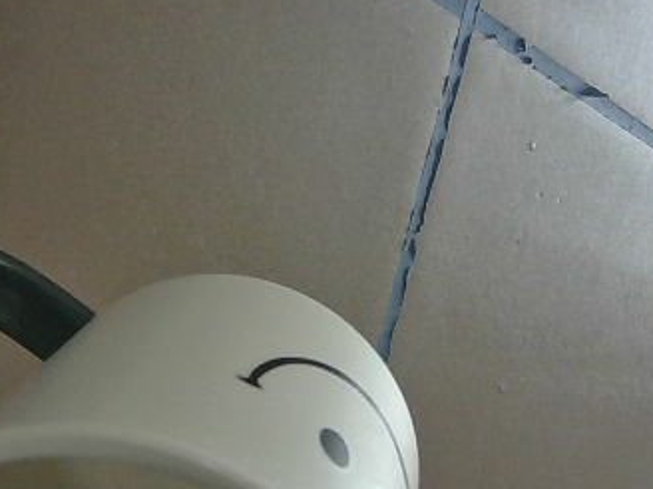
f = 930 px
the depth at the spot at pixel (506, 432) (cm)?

49.0

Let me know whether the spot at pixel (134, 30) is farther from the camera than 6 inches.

Yes

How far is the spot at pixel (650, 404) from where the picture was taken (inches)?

24.7

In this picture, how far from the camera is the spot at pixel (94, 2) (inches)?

10.5

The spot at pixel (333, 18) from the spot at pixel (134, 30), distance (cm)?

8.9

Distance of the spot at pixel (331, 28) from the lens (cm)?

34.2

